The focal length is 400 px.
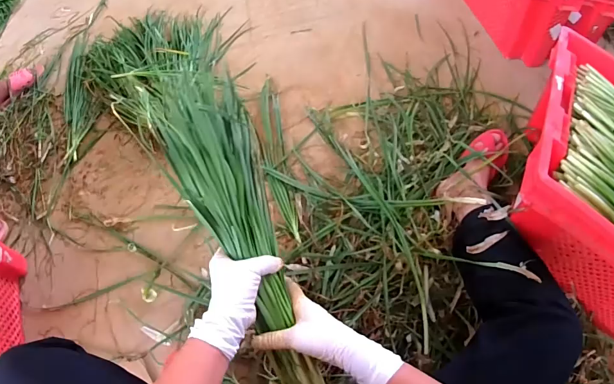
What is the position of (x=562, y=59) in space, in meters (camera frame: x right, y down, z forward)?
(0.487, -0.247, 0.596)

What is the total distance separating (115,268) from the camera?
2.435 ft

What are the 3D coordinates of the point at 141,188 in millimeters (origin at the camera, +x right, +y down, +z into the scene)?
(-370, -10, 835)

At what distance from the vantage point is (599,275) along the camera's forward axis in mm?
555

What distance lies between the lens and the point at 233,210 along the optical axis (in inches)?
18.88

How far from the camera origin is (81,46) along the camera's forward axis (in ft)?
3.48

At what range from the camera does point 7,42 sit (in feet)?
3.72

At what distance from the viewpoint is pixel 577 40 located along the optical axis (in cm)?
63.4

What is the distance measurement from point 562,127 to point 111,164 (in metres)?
0.94

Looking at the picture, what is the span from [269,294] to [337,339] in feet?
0.33

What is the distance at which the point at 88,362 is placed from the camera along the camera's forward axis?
0.41 metres

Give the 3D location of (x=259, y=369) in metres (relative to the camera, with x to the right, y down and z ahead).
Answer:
(-0.076, 0.313, 0.647)

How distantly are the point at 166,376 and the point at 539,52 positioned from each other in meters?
1.16

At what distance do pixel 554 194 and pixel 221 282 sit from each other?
0.48 metres

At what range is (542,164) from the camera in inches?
19.59

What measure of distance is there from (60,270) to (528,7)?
50.31 inches

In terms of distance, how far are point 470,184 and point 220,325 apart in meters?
0.54

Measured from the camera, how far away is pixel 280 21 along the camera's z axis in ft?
3.49
